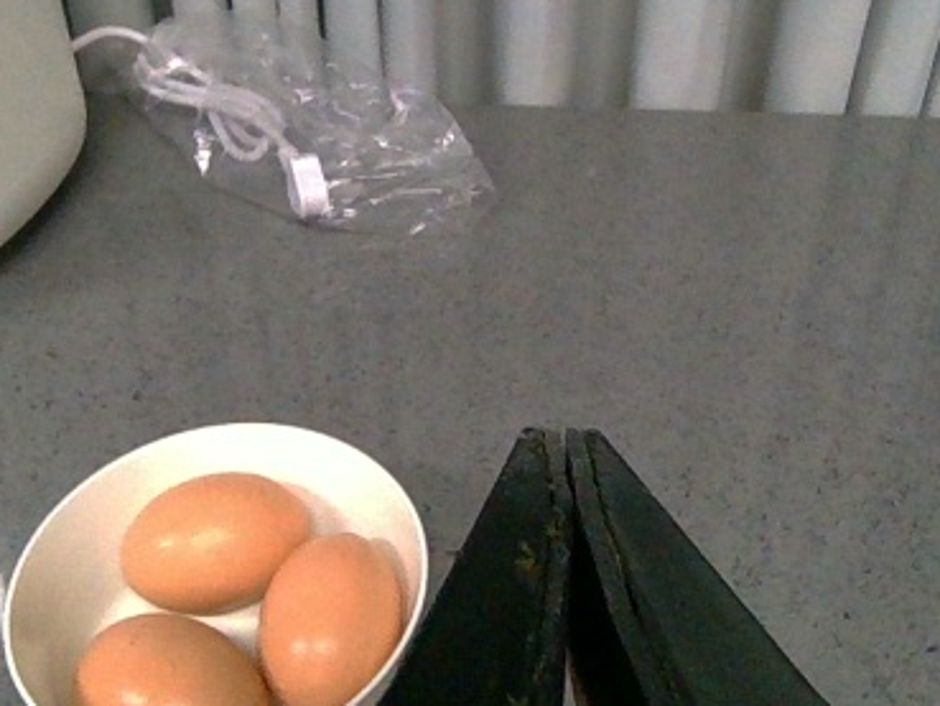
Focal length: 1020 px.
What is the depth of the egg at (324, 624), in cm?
29.3
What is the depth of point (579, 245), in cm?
53.7
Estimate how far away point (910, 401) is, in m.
0.429
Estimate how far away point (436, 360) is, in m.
0.452
